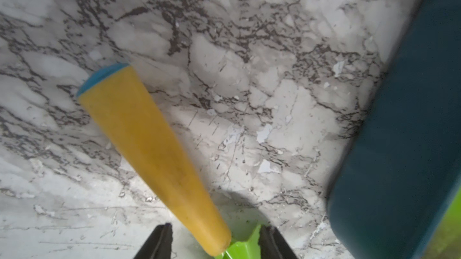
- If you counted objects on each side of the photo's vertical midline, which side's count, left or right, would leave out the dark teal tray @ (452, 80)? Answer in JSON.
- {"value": "left"}
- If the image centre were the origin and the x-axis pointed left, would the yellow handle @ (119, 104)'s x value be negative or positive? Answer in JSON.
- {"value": "positive"}
